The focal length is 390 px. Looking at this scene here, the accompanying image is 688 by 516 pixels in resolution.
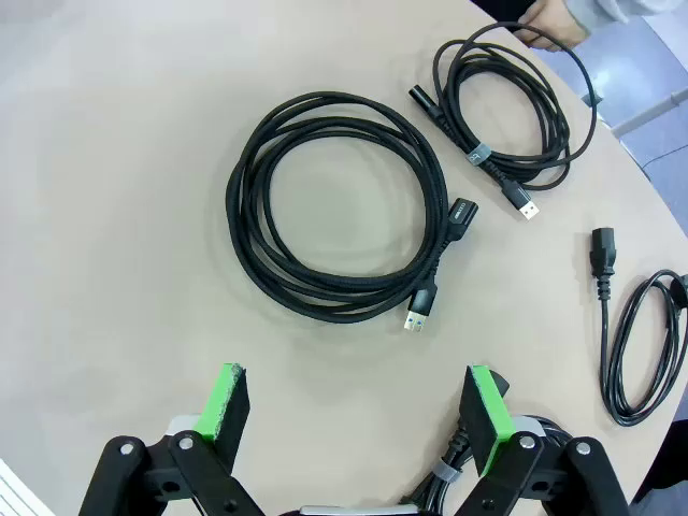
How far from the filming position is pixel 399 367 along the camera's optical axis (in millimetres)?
258

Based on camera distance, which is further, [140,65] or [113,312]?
[140,65]

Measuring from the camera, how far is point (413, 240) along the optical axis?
27.0cm

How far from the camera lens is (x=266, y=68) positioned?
26.7 cm

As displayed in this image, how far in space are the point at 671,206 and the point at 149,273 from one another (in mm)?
2044

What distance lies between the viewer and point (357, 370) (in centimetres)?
25.3

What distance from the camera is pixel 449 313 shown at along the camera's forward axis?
10.57 inches

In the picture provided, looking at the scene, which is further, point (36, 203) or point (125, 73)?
point (125, 73)

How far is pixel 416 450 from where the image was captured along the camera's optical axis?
0.253 m

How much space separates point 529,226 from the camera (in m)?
0.289

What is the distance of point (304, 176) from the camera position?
0.859 ft

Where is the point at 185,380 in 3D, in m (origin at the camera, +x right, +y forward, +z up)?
(-0.104, 0.233, -0.074)

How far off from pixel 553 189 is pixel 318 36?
9.16 inches

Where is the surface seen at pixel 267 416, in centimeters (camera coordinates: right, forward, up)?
(-5.2, 23.9, -9.8)

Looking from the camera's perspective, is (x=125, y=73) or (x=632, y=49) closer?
(x=125, y=73)

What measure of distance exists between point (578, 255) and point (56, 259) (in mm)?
411

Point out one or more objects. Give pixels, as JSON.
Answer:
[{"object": "smaller cable", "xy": [511, 102]}, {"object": "largest cable", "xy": [334, 215]}]

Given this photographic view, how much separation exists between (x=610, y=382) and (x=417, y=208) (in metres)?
0.235
